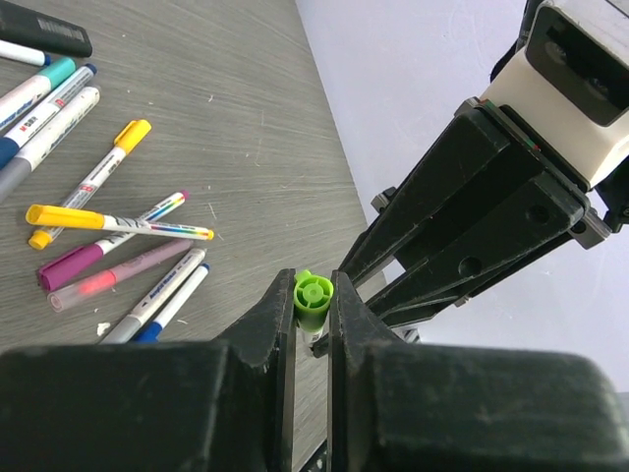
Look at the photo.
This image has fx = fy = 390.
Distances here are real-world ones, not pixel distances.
1. Give me the direct distance from pixel column 571, row 215 to pixel column 495, row 309. Use a full sentence.
The straight-line distance between pixel column 571, row 215 and pixel column 495, row 309 is 601 millimeters.
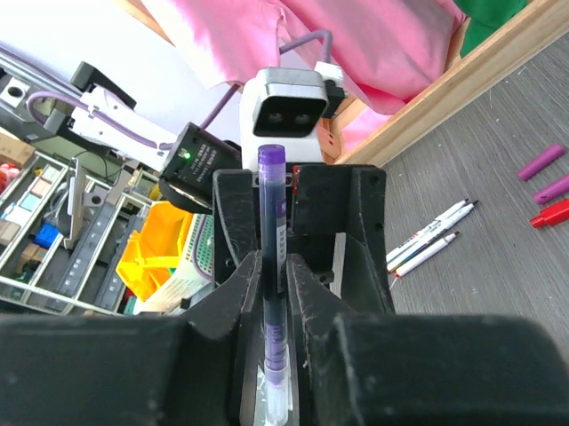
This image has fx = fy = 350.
2. Give me the direct distance from pixel column 156, row 287 to pixel column 213, row 140. Use a full sentence.
The straight-line distance between pixel column 156, row 287 and pixel column 213, row 140 is 807 millimeters.
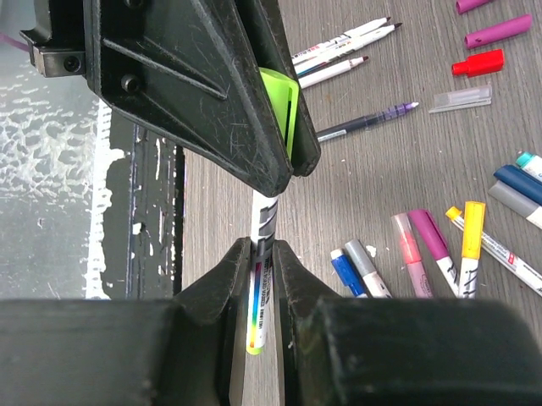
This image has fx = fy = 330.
3. Give me the direct distance from pixel column 306, row 65 to pixel column 318, row 79. Use a full sentence.
The straight-line distance between pixel column 306, row 65 and pixel column 318, row 79 is 19 millimeters.
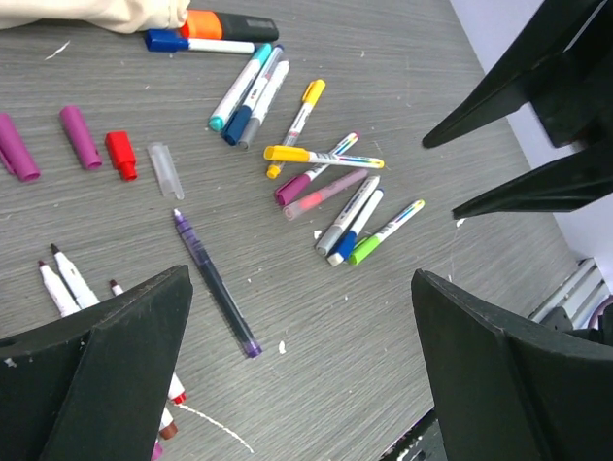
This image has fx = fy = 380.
4. Give me the direct distance from pixel column 191, row 414 to pixel column 589, row 281. Use a full sentence.
The straight-line distance between pixel column 191, row 414 and pixel column 589, row 281 is 684 millimeters.
